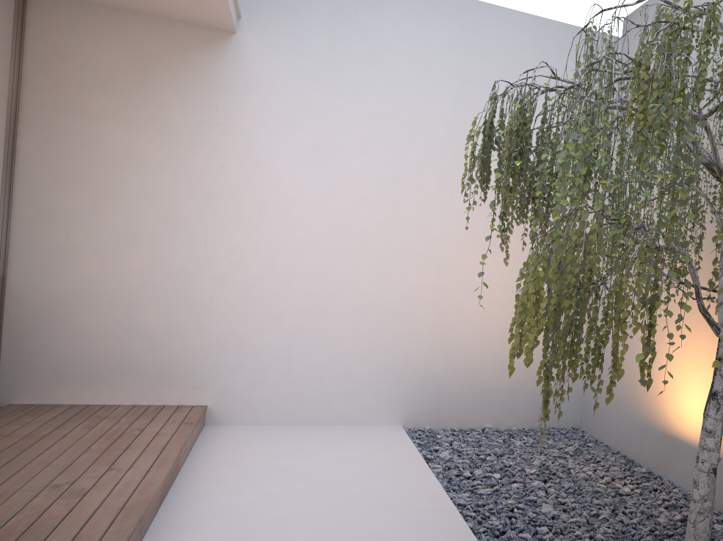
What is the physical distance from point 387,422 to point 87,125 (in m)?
2.71

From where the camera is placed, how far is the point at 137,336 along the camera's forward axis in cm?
448

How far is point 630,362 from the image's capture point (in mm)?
4092

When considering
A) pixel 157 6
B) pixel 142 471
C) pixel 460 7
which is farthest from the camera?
pixel 460 7

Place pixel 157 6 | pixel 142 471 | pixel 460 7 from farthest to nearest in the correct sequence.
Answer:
pixel 460 7 → pixel 157 6 → pixel 142 471

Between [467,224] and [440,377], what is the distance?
117cm

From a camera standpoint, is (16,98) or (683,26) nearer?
(683,26)

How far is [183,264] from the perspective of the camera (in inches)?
177

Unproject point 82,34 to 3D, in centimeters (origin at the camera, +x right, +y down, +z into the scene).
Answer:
(-163, -141, 443)

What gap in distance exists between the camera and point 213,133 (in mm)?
4508

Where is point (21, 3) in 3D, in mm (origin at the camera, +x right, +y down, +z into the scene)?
(-1912, -1534, 4363)

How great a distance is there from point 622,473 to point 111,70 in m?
4.10

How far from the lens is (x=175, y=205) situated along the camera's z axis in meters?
4.49

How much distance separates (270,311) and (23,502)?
79.3 inches

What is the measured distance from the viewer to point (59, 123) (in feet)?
14.5

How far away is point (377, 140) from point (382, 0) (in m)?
0.97

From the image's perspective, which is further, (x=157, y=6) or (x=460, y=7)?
(x=460, y=7)

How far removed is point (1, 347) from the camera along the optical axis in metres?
4.41

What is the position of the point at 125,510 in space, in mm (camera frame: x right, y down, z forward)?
(-860, 929, 2649)

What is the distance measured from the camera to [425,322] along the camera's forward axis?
4.66 meters

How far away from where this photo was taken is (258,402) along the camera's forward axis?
4.55 meters

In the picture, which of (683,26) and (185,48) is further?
(185,48)

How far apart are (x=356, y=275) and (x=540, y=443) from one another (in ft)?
8.98
